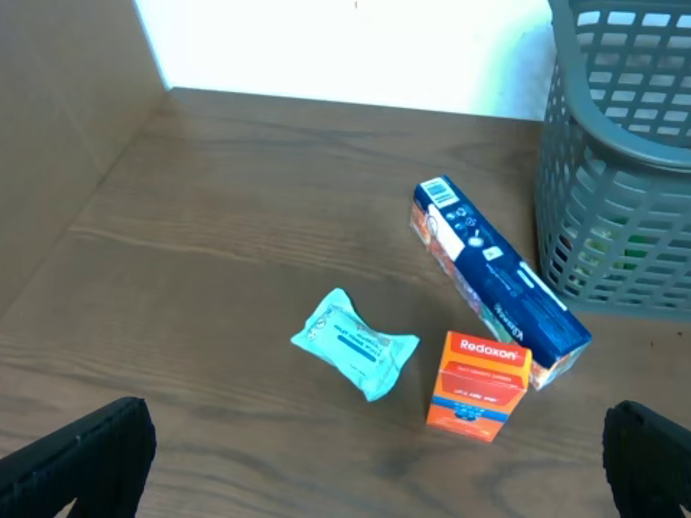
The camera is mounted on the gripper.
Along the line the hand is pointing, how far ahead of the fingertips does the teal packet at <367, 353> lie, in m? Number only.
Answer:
0.324
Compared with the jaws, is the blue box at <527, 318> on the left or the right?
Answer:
right
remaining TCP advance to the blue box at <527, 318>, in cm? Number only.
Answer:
32.5
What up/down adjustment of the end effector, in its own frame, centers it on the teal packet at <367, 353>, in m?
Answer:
0.231 down
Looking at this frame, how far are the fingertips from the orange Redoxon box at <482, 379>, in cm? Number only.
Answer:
28.9
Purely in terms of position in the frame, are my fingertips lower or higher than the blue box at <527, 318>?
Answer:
lower
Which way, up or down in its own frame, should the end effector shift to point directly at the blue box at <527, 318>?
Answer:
down
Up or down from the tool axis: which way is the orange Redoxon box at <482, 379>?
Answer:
down
